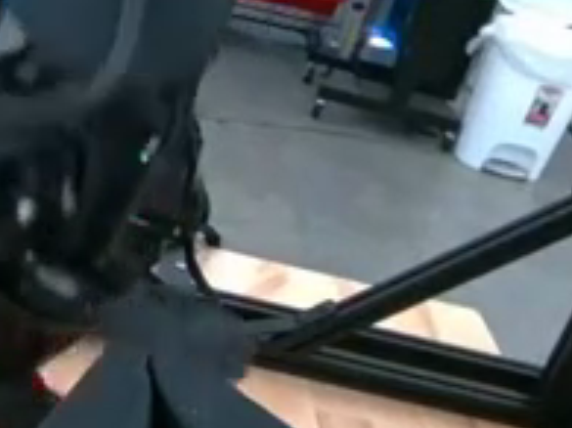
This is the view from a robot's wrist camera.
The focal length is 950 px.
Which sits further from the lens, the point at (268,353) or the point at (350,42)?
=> That would be the point at (350,42).
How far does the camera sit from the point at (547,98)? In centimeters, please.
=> The depth is 403.9 centimeters.
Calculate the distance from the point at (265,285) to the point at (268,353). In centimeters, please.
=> Straight line: 11.5 centimeters.
